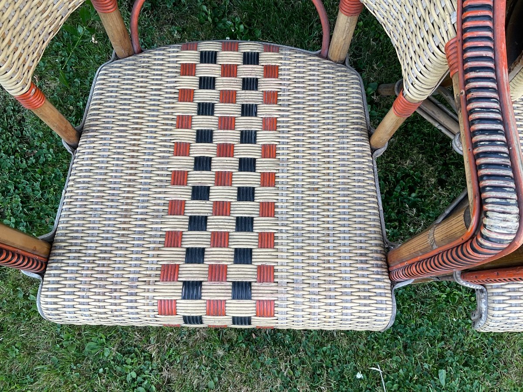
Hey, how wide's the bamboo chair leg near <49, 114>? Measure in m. approx. 0.027 m
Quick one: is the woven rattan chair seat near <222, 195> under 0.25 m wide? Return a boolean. false
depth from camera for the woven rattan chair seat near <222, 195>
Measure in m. approx. 0.848 m
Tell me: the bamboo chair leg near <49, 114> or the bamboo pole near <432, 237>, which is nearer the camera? the bamboo pole
